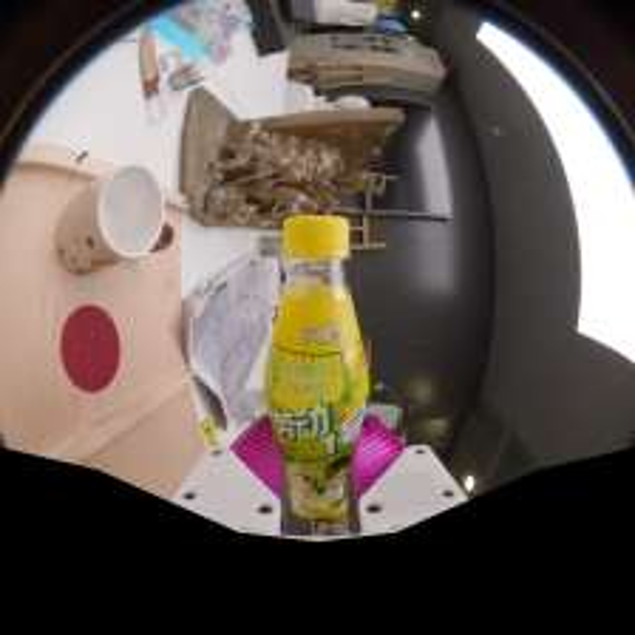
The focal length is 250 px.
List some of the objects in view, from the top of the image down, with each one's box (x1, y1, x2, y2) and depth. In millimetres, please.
- brown wooden sculpture: [181, 88, 403, 230]; 366 mm
- black monitor: [369, 99, 454, 218]; 1994 mm

